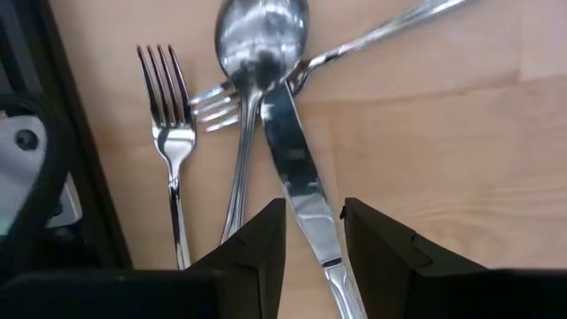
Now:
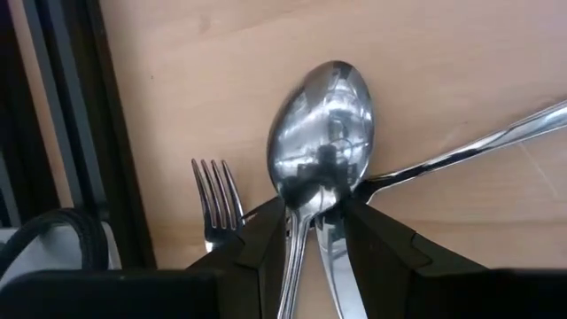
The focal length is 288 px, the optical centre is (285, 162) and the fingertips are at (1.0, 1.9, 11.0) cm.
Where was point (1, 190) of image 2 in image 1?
out of view
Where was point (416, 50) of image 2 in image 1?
out of view
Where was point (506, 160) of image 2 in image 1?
[409, 42]
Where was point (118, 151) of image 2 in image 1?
[51, 42]
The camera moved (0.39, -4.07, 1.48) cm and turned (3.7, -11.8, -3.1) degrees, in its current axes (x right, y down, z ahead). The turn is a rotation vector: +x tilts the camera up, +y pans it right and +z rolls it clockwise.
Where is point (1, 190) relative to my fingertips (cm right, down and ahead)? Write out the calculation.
Same point in image 1: out of view, so can't triangulate
Estimated depth: about 13.4 cm
Right of the camera: about -13.4 cm
Down from the camera: about 1.3 cm
From the fingertips = (right, down, depth) - fingertips = (-13.4, 1.3, 13.4) - (1.0, 1.9, 11.0) = (-14.4, -0.6, 2.4) cm
Between the fingers? no
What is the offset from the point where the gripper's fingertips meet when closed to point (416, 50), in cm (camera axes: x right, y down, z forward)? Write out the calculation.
Same point in image 1: out of view, so can't triangulate
Estimated depth: about 10.1 cm
Right of the camera = (x - centre x) * depth / focal length = (416 - 285) * 10.1 / 288 = 4.6 cm
Down from the camera = (y - centre y) * depth / focal length = (50 - 162) * 10.1 / 288 = -3.9 cm
From the fingertips = (right, down, depth) - fingertips = (4.6, -3.9, 10.1) - (1.0, 1.9, 11.0) = (3.6, -5.8, -0.9) cm
Between the fingers? no
